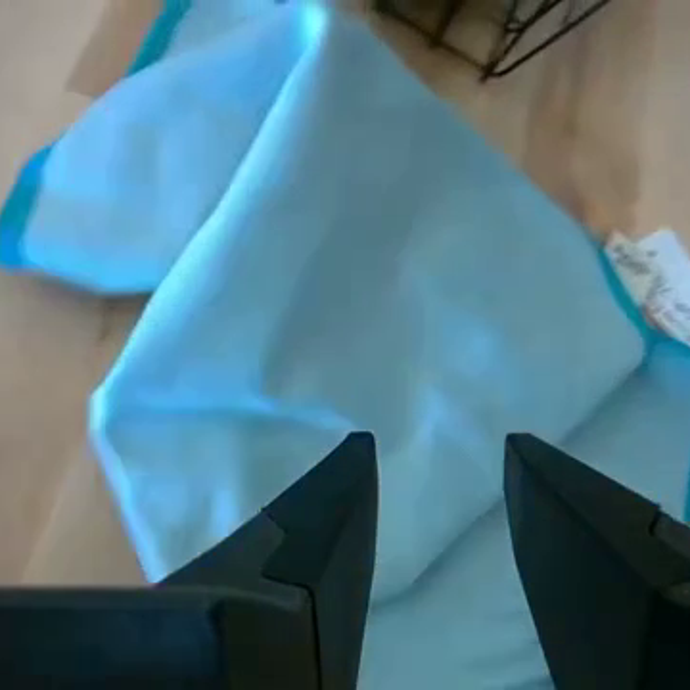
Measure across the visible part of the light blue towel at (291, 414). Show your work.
Actual size ≈ 17.8 cm
Edge pixels: (147, 572), (515, 171)
Size in pixels = sqrt((515 - 147)^2 + (572 - 171)^2) = 544 px
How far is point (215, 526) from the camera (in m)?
0.162
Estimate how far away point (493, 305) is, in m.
0.201
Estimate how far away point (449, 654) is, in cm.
17.8
